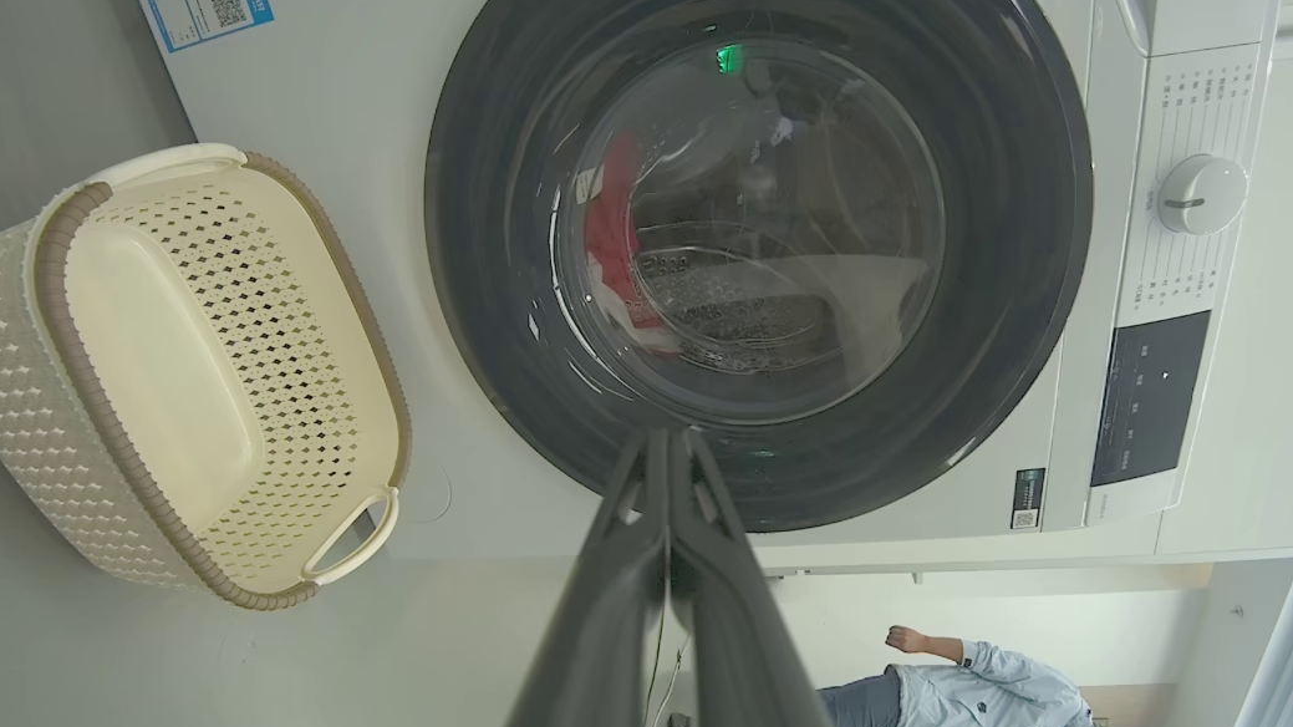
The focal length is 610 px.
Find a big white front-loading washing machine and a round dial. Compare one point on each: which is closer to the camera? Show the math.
Big white front-loading washing machine: pixel (772, 173), depth: about 44.0 cm
Round dial: pixel (1204, 189), depth: about 35.0 cm
Compare the depths: 35.0 < 44.0
Closer to the camera: round dial
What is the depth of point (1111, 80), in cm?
33.7
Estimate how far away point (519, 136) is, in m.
0.39
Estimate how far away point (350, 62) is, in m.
0.39
